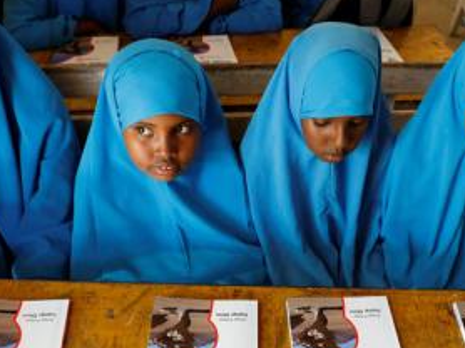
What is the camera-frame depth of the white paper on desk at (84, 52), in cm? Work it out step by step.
Edges: (54, 51), (118, 49)
Actual span parallel to the image plane ≈ 27.0 cm
Apparent span = √((118 − 54)² + (51 − 49)²) = 64 px
Focal length ≈ 480 px
Depth = focal length × actual span ÷ apparent span = 480 × 27.0 ÷ 64 = 202.5 cm
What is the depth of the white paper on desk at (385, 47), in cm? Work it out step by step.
Edges: (373, 27), (394, 63)
Actual span parallel to the image plane ≈ 17.9 cm
Apparent span = √((394 − 373)² + (63 − 27)²) = 42 px
Depth = focal length × actual span ÷ apparent span = 480 × 17.9 ÷ 42 = 204.6 cm
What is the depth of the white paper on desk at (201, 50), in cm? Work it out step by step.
Edges: (174, 41), (230, 39)
Actual span parallel to the image plane ≈ 24.2 cm
Apparent span = √((230 − 174)² + (41 − 39)²) = 56 px
Depth = focal length × actual span ÷ apparent span = 480 × 24.2 ÷ 56 = 207.4 cm
